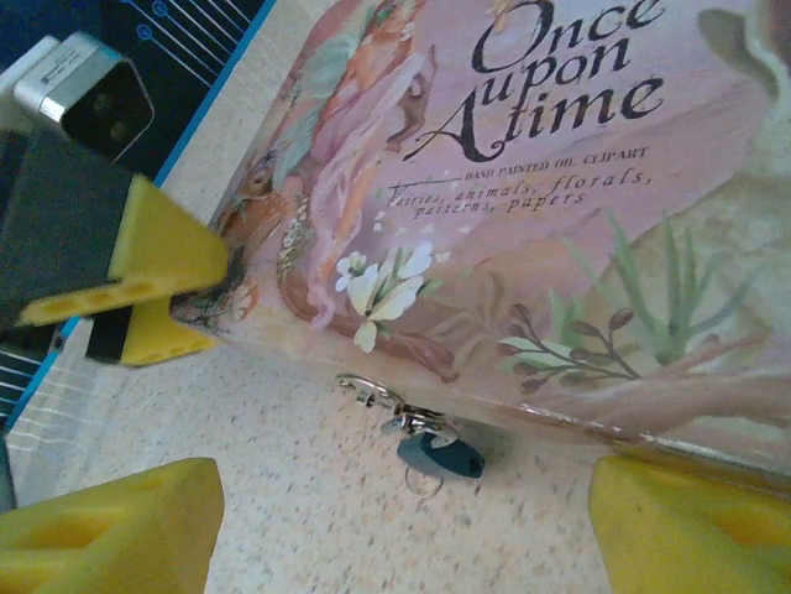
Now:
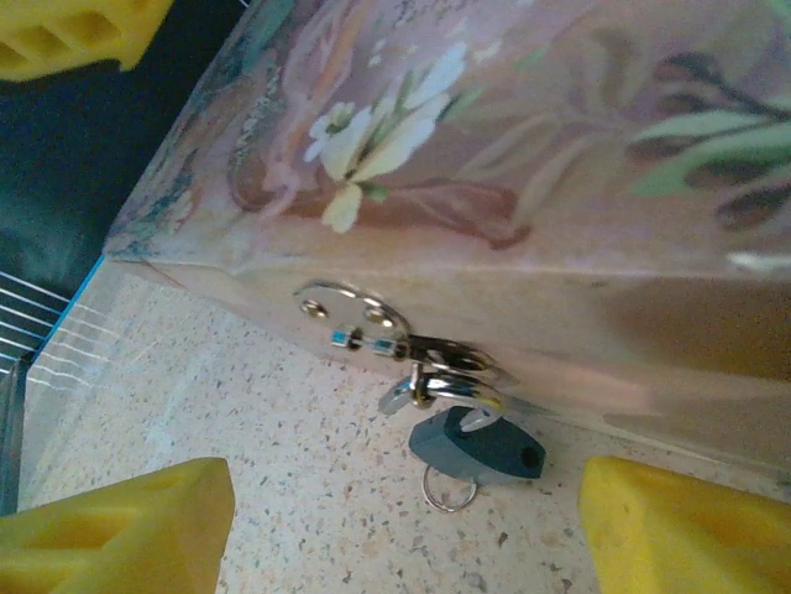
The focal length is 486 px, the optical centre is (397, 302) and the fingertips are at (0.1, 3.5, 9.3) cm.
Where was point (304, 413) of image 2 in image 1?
[317, 431]
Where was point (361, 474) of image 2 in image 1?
[371, 467]
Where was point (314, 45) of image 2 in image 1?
[332, 190]
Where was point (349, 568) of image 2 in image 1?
[371, 534]
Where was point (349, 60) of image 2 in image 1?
[359, 217]
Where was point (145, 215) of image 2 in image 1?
[205, 294]
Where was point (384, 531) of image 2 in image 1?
[394, 504]
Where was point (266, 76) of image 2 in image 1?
[295, 201]
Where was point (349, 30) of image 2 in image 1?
[357, 190]
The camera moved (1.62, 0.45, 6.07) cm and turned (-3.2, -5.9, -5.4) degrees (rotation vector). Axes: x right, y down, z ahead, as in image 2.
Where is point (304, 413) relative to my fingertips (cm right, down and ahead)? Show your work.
In image 1: (317, 431)
Lens distortion: small
Without the rotation = (317, 431) rotated by (3.2, 5.9, 5.4) degrees = (358, 395)
Shift in x = 358 - 304 = 54 px
Pixels from centre = 358 - 397 = -39 px
Depth = (focal length × move right - pixels from centre × move ahead) / shift = (486 × 1.62 - (-39) × 6.07) / 54 = (787.32 - (-236.73)) / 54 = 1024.05 / 54 = 19.0 cm
Right of the camera = (x - centre x) × depth / focal length = (304 - 397) × 19.0 / 486 = -3.6 cm
Down from the camera = (y - centre y) × depth / focal length = (413 - 302) × 19.0 / 486 = 4.3 cm
From the fingertips = (right, down, depth) - fingertips = (-3.6, 4.3, 19.0) - (0.1, 3.5, 9.3) = (-3.7, 0.8, 9.7) cm
Would the fingertips close on that exact spot? no
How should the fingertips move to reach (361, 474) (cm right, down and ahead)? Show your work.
In image 1: (371, 467)
Lens distortion: small
Without the rotation = (371, 467) rotated by (3.2, 5.9, 5.4) degrees = (407, 436)
Shift in x = 407 - 361 = 46 px
Pixels from centre = 407 - 397 = 10 px
Depth = (focal length × move right - pixels from centre × move ahead) / shift = (486 × 1.62 - 10 × 6.07) / 46 = (787.32 - 60.7) / 46 = 726.62 / 46 = 15.8 cm
Right of the camera = (x - centre x) × depth / focal length = (361 - 397) × 15.8 / 486 = -1.2 cm
Down from the camera = (y - centre y) × depth / focal length = (474 - 302) × 15.8 / 486 = 5.6 cm
From the fingertips = (right, down, depth) - fingertips = (-1.2, 5.6, 15.8) - (0.1, 3.5, 9.3) = (-1.3, 2.1, 6.5) cm
Would the fingertips close on that exact spot? no
